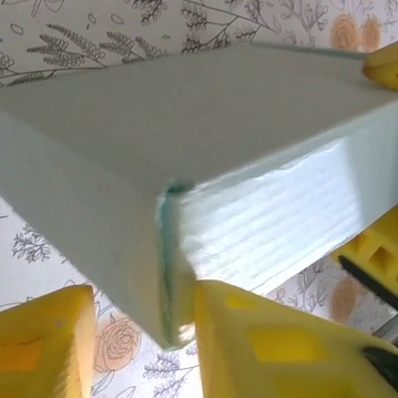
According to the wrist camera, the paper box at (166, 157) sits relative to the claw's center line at 25 mm up.
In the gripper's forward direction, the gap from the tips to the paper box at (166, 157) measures 20 mm.
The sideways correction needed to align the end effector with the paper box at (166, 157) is 5 mm to the right.
